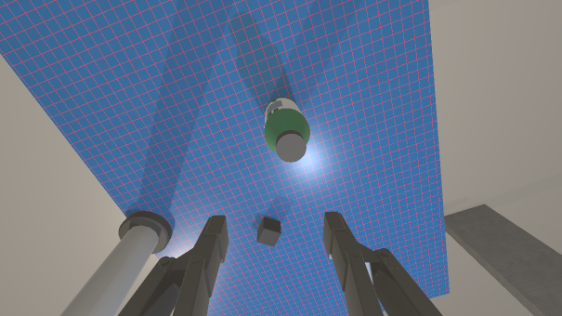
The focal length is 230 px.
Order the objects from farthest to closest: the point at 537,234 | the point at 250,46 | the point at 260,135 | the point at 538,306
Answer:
the point at 537,234 > the point at 538,306 > the point at 260,135 > the point at 250,46

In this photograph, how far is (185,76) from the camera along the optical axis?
34.5cm

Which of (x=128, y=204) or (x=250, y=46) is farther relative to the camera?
(x=128, y=204)

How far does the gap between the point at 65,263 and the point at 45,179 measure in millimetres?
654

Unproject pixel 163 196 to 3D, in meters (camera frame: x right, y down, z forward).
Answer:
(-0.215, 0.071, 0.422)

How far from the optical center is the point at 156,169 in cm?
40.1

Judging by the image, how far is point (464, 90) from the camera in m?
1.259

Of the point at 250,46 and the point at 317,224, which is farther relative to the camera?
the point at 317,224

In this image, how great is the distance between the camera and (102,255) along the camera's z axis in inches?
61.58

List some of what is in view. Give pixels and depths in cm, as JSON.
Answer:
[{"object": "block", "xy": [268, 231], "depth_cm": 42.2}, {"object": "bottle", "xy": [288, 123], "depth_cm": 24.5}]

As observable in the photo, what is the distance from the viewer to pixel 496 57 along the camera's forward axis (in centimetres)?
120.0

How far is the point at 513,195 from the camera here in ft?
5.097

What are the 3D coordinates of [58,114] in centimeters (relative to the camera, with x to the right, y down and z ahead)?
(-34.5, -6.7, 35.7)

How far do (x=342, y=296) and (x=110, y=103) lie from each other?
2.026ft

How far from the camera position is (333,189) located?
0.435m

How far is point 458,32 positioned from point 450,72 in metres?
0.183

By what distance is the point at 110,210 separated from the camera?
4.700ft

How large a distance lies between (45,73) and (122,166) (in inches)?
6.50
